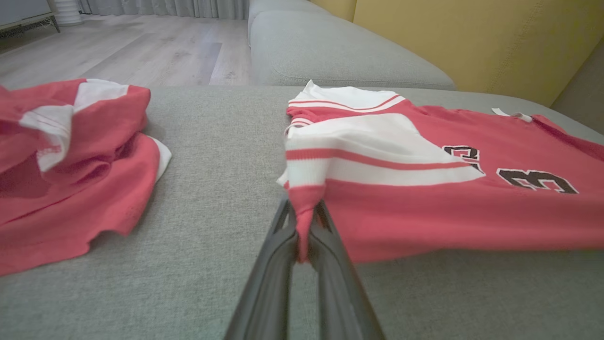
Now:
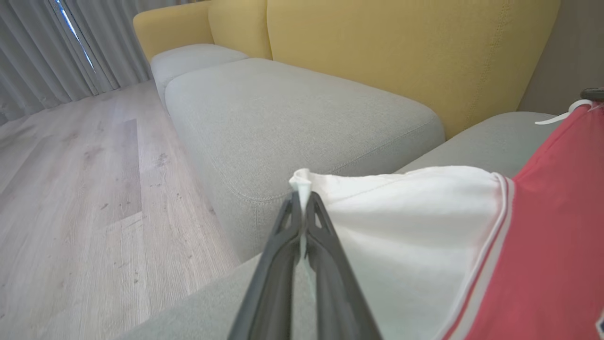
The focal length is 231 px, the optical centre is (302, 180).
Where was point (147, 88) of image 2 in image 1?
[239, 25]
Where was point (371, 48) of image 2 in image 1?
[430, 24]
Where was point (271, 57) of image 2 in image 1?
[351, 20]
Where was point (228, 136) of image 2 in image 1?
[286, 43]
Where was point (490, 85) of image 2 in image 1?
[510, 73]
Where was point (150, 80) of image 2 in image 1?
[244, 19]
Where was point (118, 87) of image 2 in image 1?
[216, 16]
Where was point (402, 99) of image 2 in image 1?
[432, 66]
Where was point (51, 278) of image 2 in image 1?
hidden
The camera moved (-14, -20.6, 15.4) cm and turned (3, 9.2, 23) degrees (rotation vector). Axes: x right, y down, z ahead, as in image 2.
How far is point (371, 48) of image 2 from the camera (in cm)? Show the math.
Match in image 1: (430, 24)
Lens distortion: small
Without the rotation = (430, 24) rotated by (-3, -9.2, -23) degrees = (322, 21)
Shift in x = 322 - 371 = -49 px
Pixels from centre = 322 - 302 = 20 px
Depth = (focal length * move right - pixels from centre * move ahead) / shift = (231 * (-14) - 20 * 15.4) / (-49) = (-3234 - 308) / (-49) = -3542 / (-49) = 72.3 cm
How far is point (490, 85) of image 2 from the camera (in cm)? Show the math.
Match in image 1: (510, 73)
Lens distortion: too large to triangulate
Estimated depth ≈ 53.1 cm
